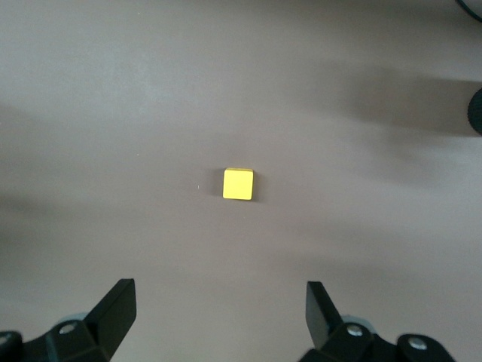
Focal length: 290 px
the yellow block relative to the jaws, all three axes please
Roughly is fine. Right by 1 cm, up by 3 cm, forward by 34 cm
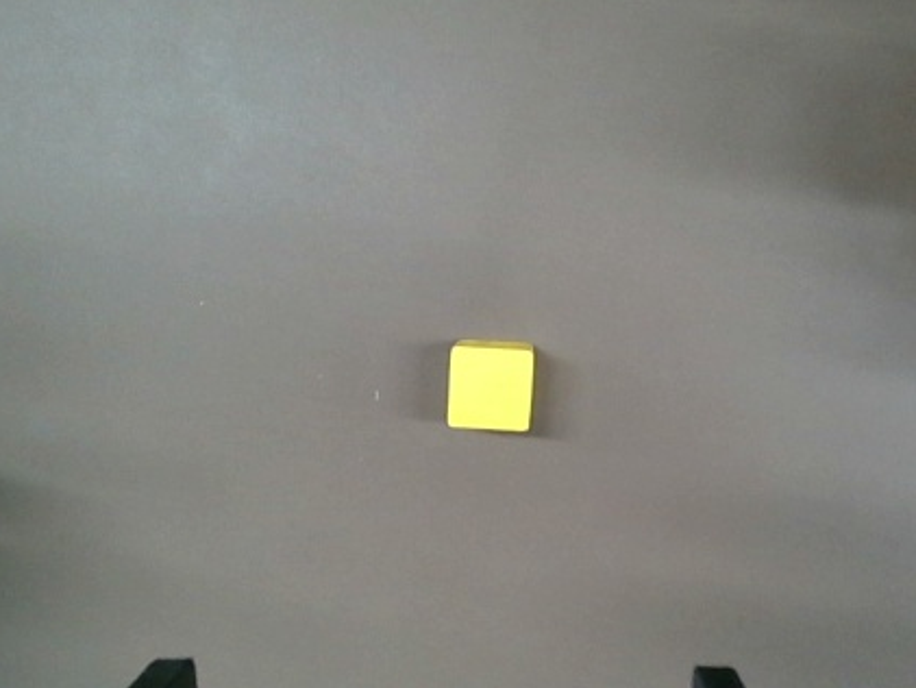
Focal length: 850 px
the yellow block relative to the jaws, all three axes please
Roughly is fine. Right by 0 cm, up by 3 cm, forward by 34 cm
